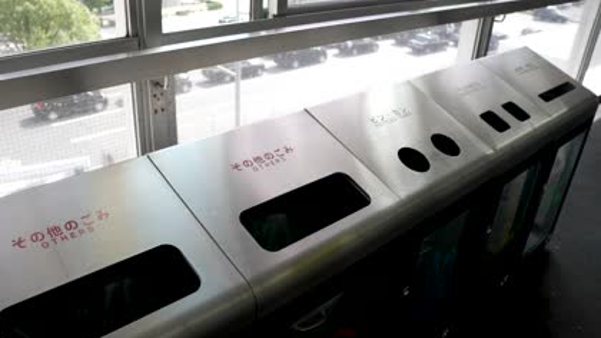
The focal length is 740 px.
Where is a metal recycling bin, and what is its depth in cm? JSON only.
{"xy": [415, 178], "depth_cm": 213.4}
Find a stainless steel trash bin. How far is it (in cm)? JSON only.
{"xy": [282, 204], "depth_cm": 212.6}
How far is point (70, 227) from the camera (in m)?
1.752
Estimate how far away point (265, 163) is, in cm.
202.1
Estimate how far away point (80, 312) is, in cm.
178.5
